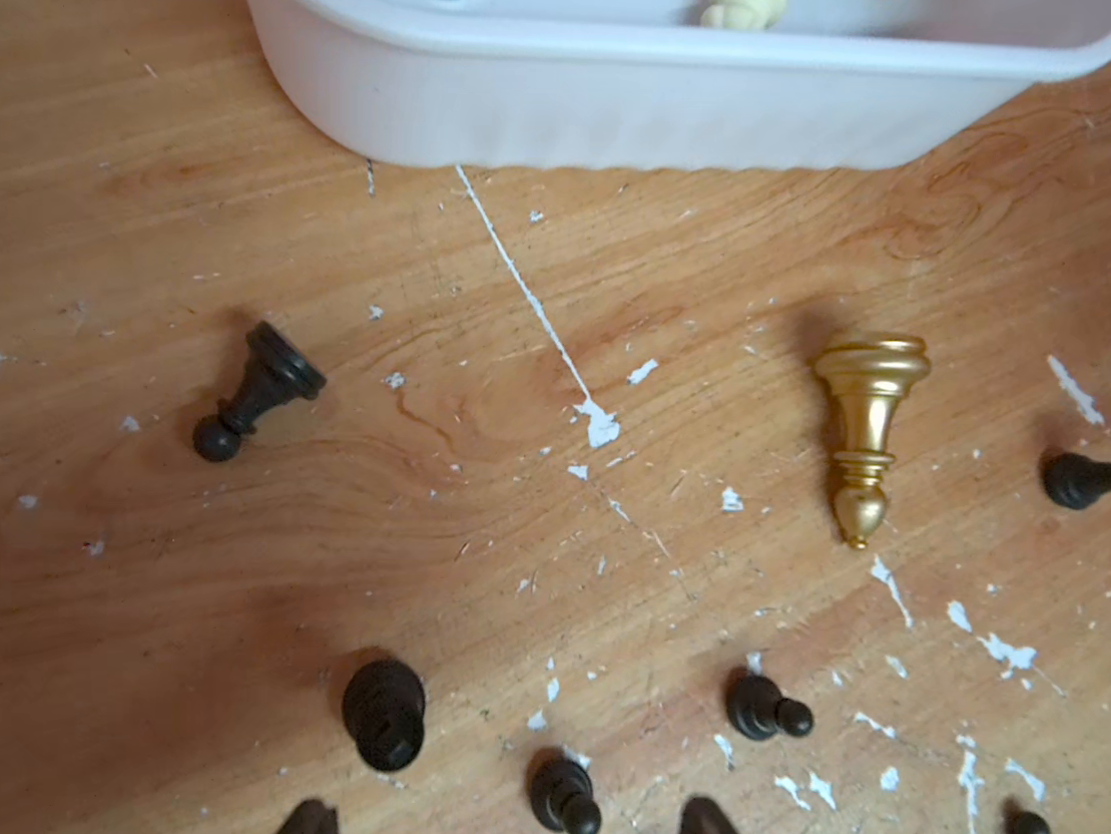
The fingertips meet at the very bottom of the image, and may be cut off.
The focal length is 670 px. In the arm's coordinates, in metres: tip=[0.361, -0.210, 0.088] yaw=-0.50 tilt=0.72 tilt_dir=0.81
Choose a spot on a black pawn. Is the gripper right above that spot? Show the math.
Black pawn: pixel (563, 797)
Where the gripper would land: (437, 741)
Error right in the picture ~ 0.027 m
Error up in the picture ~ -0.010 m
Picture right, in the arm's axes = (cos(yaw), sin(yaw)) = (cos(-0.50), sin(-0.50)) = (0.878, -0.479)
Picture up, in the arm's axes = (-sin(yaw), cos(yaw)) = (0.479, 0.878)
Move = error right * picture right + error up * picture up = 0.027 * (0.878, -0.479) + (-0.010) * (0.479, 0.878) = (0.019, -0.022) m
Target = tip + move = (0.361, -0.210) + (0.019, -0.022) = (0.380, -0.232) m
Length of the move = sqrt(0.019**2 + (-0.022)**2) = 0.029 m
Lined up (within 0.02 m)? 0.029 >= 0.02, so no
